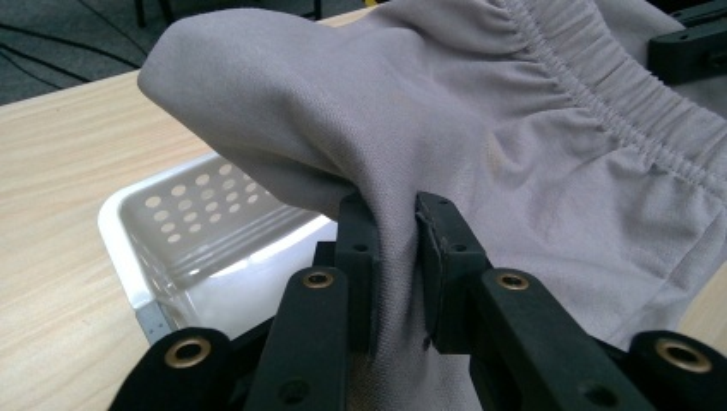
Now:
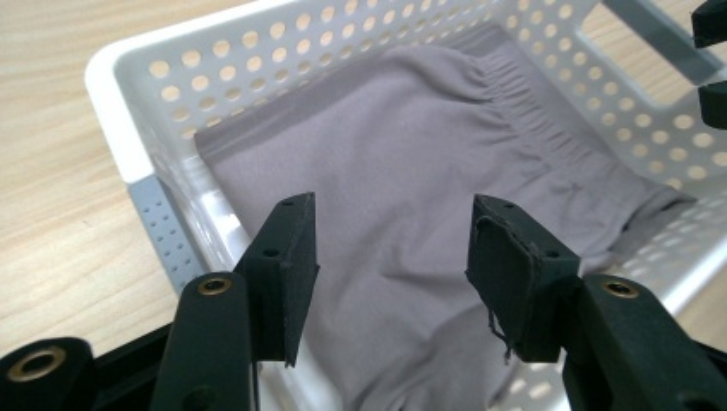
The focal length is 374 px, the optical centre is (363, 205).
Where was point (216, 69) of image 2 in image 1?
[198, 193]
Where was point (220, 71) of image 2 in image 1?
[201, 193]
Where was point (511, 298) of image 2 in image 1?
on the gripper
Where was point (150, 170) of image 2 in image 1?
[151, 296]
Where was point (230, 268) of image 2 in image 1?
hidden
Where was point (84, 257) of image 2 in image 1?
[85, 353]
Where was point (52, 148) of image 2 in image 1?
[53, 254]
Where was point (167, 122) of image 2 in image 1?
[157, 235]
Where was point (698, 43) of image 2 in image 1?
moved
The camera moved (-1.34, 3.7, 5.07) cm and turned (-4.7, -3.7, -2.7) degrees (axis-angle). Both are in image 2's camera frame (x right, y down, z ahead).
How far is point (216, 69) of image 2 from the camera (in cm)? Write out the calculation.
Match in image 1: (198, 193)
Lens distortion: small
Corrected for the turn = (198, 193) rotated by (4.7, 3.7, 2.7) degrees = (227, 156)
Shift in y = 156 − 69 = 87 px
Pixels from centre = 156 − 205 = -49 px
Depth = (focal length × move down − pixels from centre × move ahead) ÷ shift = (374 × 3.7 − (-49) × 5.07) ÷ 87 = (1383.8 − (-248.43)) ÷ 87 = 1632.23 ÷ 87 = 18.8 cm
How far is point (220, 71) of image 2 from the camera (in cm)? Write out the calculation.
Match in image 1: (201, 193)
Lens distortion: small
Corrected for the turn = (201, 193) rotated by (4.7, 3.7, 2.7) degrees = (229, 156)
Shift in y = 156 − 71 = 85 px
Pixels from centre = 156 − 205 = -49 px
Depth = (focal length × move down − pixels from centre × move ahead) ÷ shift = (374 × 3.7 − (-49) × 5.07) ÷ 85 = (1383.8 − (-248.43)) ÷ 85 = 1632.23 ÷ 85 = 19.2 cm
